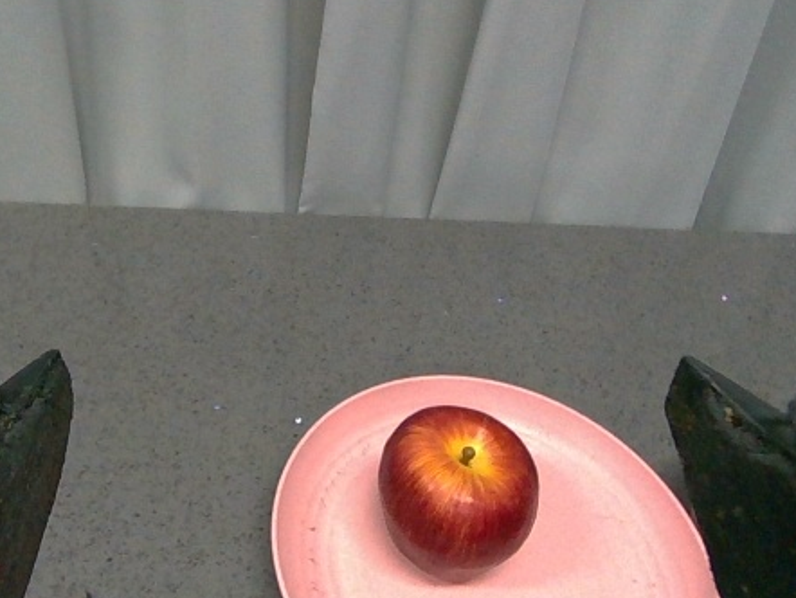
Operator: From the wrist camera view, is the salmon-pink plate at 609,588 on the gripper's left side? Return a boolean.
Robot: False
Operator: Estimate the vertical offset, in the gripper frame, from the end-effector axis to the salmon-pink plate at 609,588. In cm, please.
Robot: Down: 27.3 cm
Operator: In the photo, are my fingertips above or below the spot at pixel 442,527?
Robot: Above
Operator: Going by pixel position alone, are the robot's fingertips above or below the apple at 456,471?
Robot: Above
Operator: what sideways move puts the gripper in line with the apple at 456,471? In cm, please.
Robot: Right: 6.7 cm
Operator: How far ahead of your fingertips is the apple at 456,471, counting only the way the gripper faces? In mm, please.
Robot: 166 mm
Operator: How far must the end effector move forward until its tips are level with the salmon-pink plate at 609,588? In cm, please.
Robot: 15.3 cm
